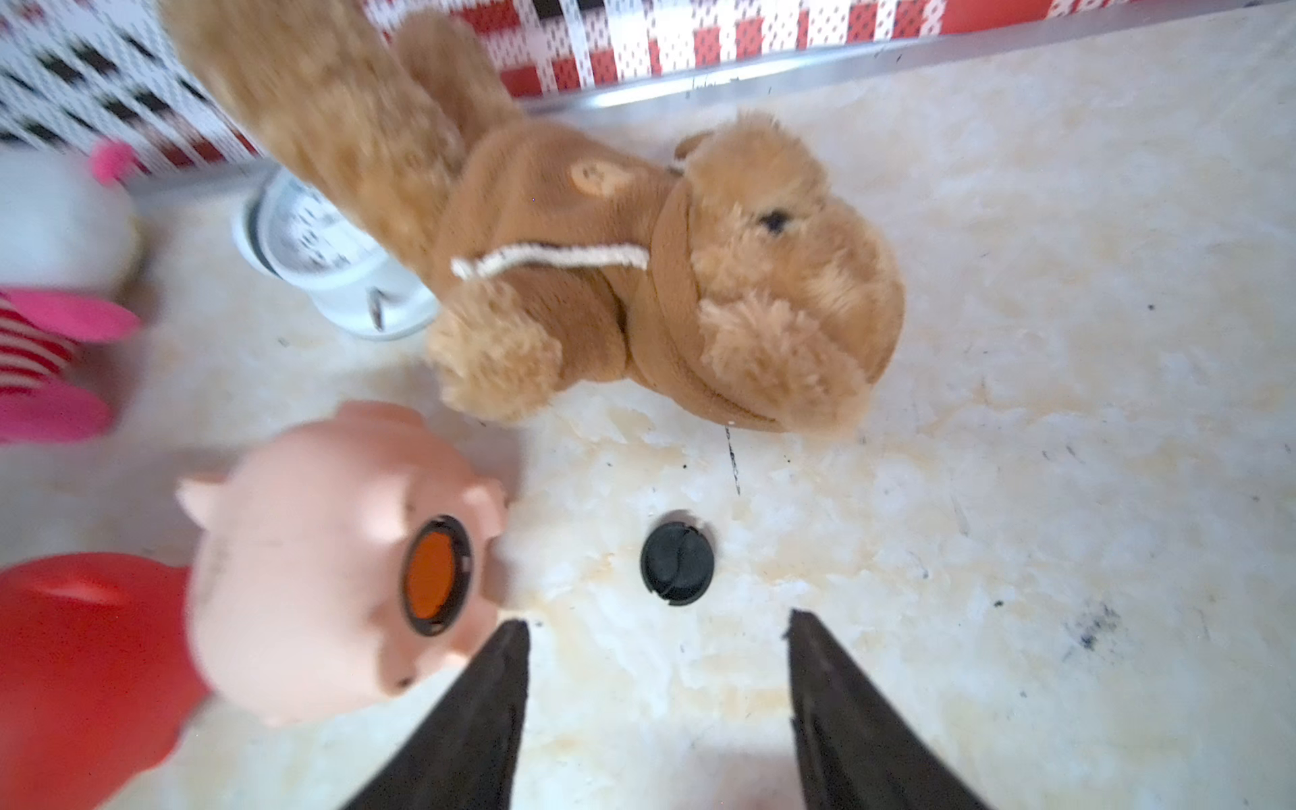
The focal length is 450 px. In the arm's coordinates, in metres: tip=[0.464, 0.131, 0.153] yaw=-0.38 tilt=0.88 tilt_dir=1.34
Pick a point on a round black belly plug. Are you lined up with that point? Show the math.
Round black belly plug: pixel (677, 561)
Spot straight below the gripper: (703, 627)
Offset right in the image ≈ -0.011 m
Offset up in the image ≈ 0.028 m
Image right, in the arm's axes = (cos(yaw), sin(yaw)) = (cos(-0.38), sin(-0.38)) = (0.929, -0.371)
Image up, in the arm's axes = (-sin(yaw), cos(yaw)) = (0.371, 0.929)
Move = offset right × image right + offset up × image up = -0.011 × (0.929, -0.371) + 0.028 × (0.371, 0.929) = (0.000, 0.030) m
Target = tip + move = (0.464, 0.131) + (0.000, 0.030) = (0.464, 0.161) m
Length of the move = √(0.000² + 0.030²) = 0.030 m
Lined up (within 0.02 m)? 0.030 ≥ 0.02, so no
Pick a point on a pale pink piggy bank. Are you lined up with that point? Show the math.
Pale pink piggy bank: pixel (353, 518)
Spot straight below the gripper: (703, 627)
Offset right in the image ≈ -0.118 m
Offset up in the image ≈ 0.035 m
Image right, in the arm's axes = (cos(yaw), sin(yaw)) = (cos(-0.38), sin(-0.38)) = (0.929, -0.371)
Image up, in the arm's axes = (-sin(yaw), cos(yaw)) = (0.371, 0.929)
Move = offset right × image right + offset up × image up = -0.118 × (0.929, -0.371) + 0.035 × (0.371, 0.929) = (-0.097, 0.076) m
Target = tip + move = (0.464, 0.131) + (-0.097, 0.076) = (0.367, 0.207) m
Length of the move = √((-0.097)² + 0.076²) = 0.123 m
Lined up (within 0.02 m)? 0.123 ≥ 0.02, so no
